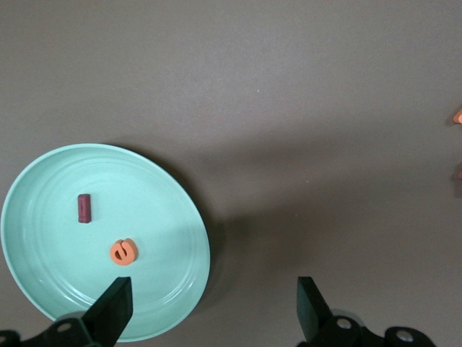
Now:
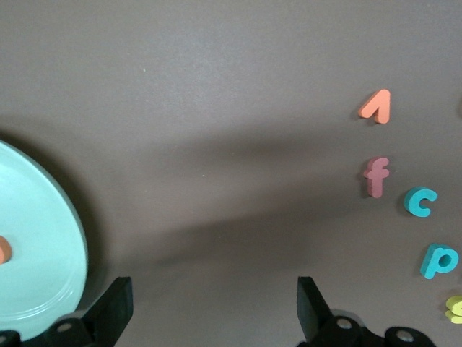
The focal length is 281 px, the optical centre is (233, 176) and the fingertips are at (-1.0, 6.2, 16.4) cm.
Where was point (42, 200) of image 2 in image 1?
[165, 207]
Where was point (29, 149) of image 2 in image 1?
[154, 161]
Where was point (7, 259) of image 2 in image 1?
[134, 259]
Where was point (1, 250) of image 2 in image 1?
[130, 251]
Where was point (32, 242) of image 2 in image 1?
[155, 243]
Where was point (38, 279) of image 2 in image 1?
[158, 275]
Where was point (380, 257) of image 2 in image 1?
out of view
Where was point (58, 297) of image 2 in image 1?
[176, 290]
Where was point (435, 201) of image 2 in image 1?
out of view
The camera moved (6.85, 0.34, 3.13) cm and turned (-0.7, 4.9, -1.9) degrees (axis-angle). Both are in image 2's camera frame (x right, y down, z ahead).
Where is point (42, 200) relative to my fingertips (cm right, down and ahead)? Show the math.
Match in image 1: (165, 207)
Lens distortion: small
With the camera's turn undone = (165, 207) rotated by (0.7, -4.9, 1.9) degrees = (138, 202)
Parallax in x = 138 − 42 = 96 px
Pixels from centre = 138 − 233 = -95 px
Depth = (focal length × move right − pixels from centre × move ahead) ÷ parallax = (281 × 6.85 − (-95) × 3.13) ÷ 96 = (1924.85 − (-297.35)) ÷ 96 = 2222.2 ÷ 96 = 23.1 cm
Right of the camera ≈ -15.9 cm
Down from the camera ≈ 2.0 cm
Offset = (right, down, depth) − fingertips = (-15.9, 2.0, 23.1) − (-1.0, 6.2, 16.4) = (-14.9, -4.2, 6.7) cm
If I closed now, would that point be between the fingertips? no
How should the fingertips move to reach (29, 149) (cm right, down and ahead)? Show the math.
Match in image 1: (154, 161)
Lens distortion: small
With the camera's turn undone = (154, 161) rotated by (0.7, -4.9, 1.9) degrees = (128, 154)
Parallax in x = 128 − 29 = 99 px
Pixels from centre = 128 − 233 = -105 px
Depth = (focal length × move right − pixels from centre × move ahead) ÷ parallax = (281 × 6.85 − (-105) × 3.13) ÷ 99 = (1924.85 − (-328.65)) ÷ 99 = 2253.5 ÷ 99 = 22.8 cm
Right of the camera ≈ -16.8 cm
Down from the camera ≈ -2.2 cm
Offset = (right, down, depth) − fingertips = (-16.8, -2.2, 22.8) − (-1.0, 6.2, 16.4) = (-15.8, -8.4, 6.4) cm
If I closed now, would that point be between the fingertips? no
